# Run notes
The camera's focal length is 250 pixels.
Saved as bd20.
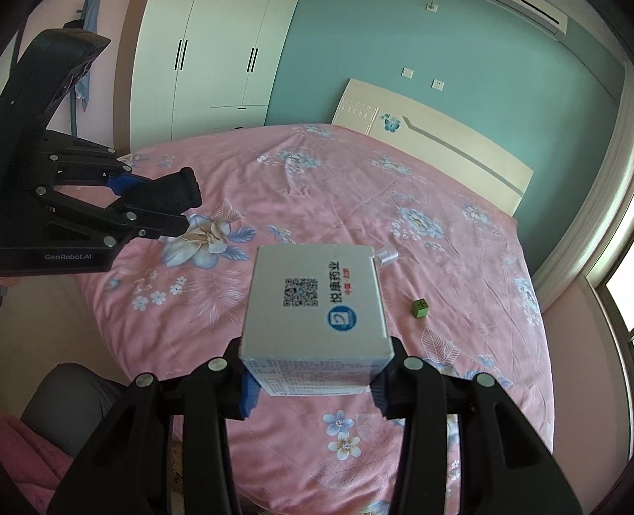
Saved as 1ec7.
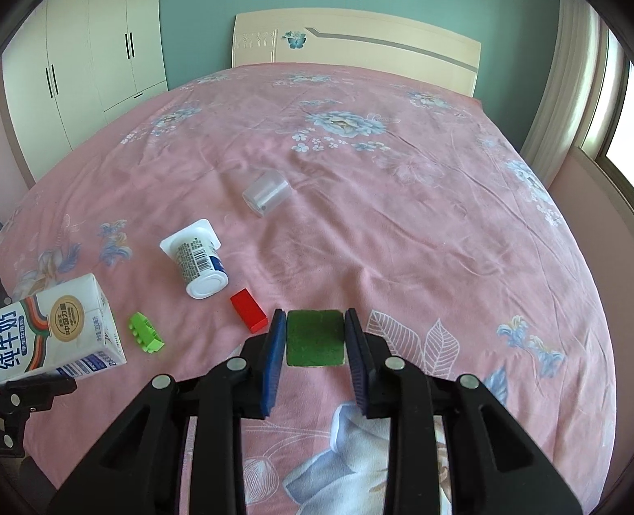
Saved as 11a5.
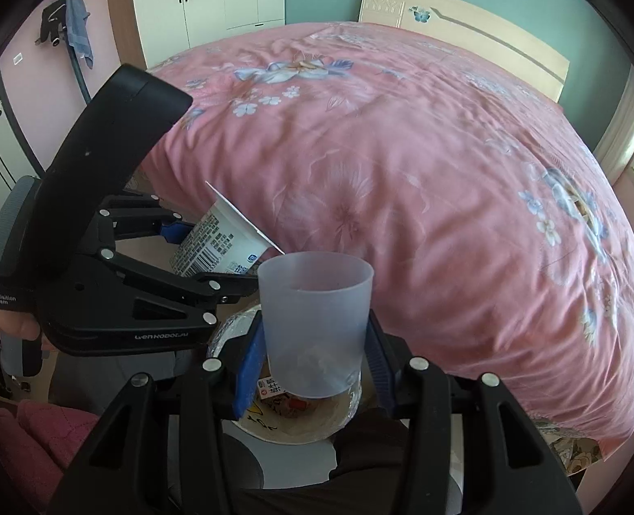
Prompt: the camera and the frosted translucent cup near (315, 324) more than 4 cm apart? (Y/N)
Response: Y

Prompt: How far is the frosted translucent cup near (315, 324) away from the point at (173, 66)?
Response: around 86.8 cm

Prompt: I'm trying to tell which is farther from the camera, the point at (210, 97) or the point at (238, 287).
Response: the point at (210, 97)

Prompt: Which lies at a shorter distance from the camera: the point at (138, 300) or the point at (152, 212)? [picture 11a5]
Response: the point at (138, 300)

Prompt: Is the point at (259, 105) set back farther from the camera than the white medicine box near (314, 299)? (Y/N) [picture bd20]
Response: Y

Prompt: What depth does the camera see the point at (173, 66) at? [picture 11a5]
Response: around 50.6 cm

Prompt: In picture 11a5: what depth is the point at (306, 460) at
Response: around 49.0 cm

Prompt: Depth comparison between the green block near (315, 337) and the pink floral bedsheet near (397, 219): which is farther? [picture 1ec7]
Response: the pink floral bedsheet

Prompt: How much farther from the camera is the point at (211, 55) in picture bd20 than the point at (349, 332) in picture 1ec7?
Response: 133.6 cm

